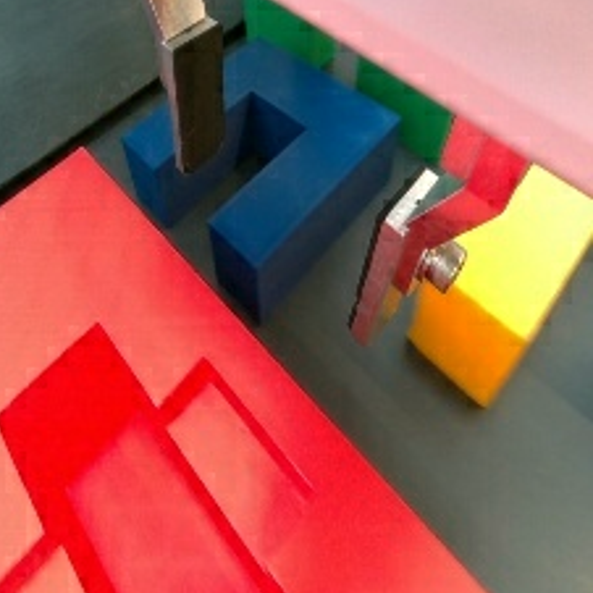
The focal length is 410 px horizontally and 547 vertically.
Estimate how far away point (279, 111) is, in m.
0.21
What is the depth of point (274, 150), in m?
0.23
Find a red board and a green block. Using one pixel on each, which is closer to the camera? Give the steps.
Red board: at (310, 528), depth ≈ 9.4 cm
Green block: at (268, 22), depth ≈ 27.7 cm
Compare the depths: 9.4 < 27.7
Closer to the camera: red board
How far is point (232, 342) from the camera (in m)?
0.12
